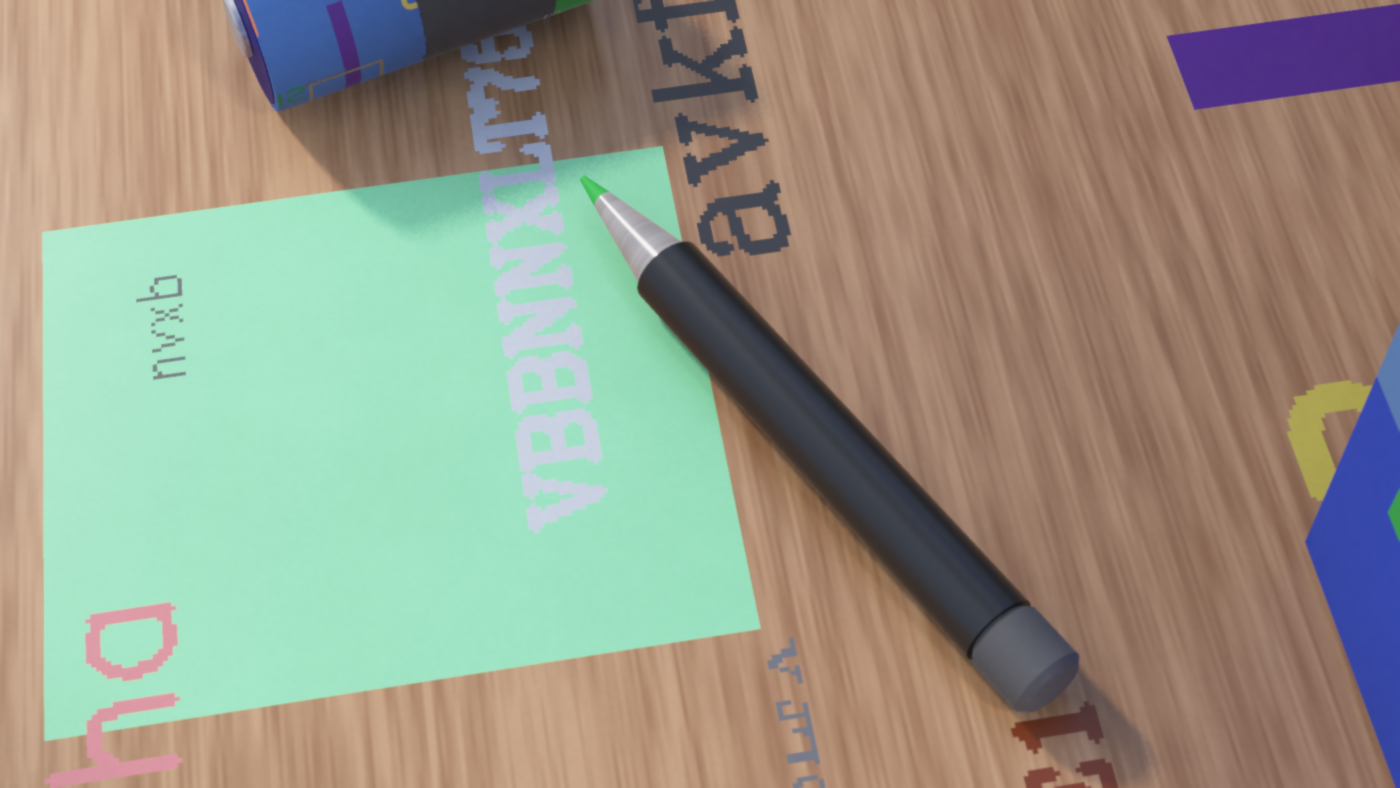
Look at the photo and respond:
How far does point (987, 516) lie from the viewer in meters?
0.279

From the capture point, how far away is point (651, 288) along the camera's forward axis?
290 millimetres

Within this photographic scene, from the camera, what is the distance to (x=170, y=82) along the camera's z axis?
12.63 inches

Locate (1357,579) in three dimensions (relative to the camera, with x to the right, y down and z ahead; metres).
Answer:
(0.077, 0.022, 0.259)

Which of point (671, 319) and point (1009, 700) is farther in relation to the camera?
point (671, 319)

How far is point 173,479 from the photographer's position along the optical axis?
11.17 inches

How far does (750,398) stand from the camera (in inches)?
11.04

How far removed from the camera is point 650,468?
0.283 meters

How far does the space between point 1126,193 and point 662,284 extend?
68mm

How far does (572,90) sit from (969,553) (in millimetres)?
97

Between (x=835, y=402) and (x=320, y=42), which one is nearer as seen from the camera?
(x=835, y=402)

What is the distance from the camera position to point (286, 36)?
0.299m

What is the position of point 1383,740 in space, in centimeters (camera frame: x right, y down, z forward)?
(8.0, 4.1, 25.9)

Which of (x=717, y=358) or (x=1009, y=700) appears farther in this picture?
(x=717, y=358)

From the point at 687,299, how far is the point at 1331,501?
3.31 inches

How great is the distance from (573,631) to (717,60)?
94 mm

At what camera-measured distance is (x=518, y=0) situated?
0.310 meters

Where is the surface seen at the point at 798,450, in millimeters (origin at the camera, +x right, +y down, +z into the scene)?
(12, 7, 276)

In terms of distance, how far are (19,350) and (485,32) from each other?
78mm

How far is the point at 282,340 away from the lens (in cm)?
29.5

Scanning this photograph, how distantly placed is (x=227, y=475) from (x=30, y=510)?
2.5 centimetres
